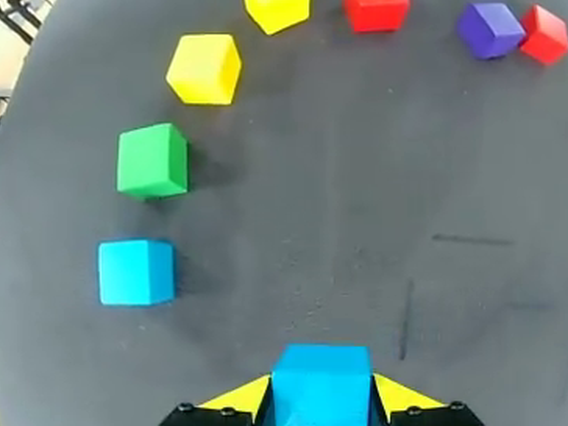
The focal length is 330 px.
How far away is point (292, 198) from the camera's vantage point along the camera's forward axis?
0.170 m

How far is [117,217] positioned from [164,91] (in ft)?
0.267

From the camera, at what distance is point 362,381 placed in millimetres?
82

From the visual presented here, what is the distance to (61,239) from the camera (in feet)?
0.598

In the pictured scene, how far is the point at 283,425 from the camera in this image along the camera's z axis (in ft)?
0.278

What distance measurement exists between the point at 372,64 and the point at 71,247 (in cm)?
21.6

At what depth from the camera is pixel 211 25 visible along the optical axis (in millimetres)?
195

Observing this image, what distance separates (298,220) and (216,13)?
0.158m

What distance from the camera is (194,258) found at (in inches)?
6.72

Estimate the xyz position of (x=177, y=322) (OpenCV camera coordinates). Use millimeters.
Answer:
(-60, 57, 166)

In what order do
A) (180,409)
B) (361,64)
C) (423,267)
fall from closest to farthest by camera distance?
1. (180,409)
2. (423,267)
3. (361,64)

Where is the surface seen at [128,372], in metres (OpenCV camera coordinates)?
(-0.096, 0.089, 0.165)

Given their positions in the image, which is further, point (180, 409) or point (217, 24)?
point (217, 24)

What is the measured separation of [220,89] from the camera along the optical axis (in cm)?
16.8

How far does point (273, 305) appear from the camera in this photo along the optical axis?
163mm

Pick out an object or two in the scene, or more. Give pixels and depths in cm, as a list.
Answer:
- held blue cube (319, 394): 8.4 cm

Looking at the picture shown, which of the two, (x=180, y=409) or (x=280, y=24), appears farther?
(x=280, y=24)

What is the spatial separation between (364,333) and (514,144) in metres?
0.145
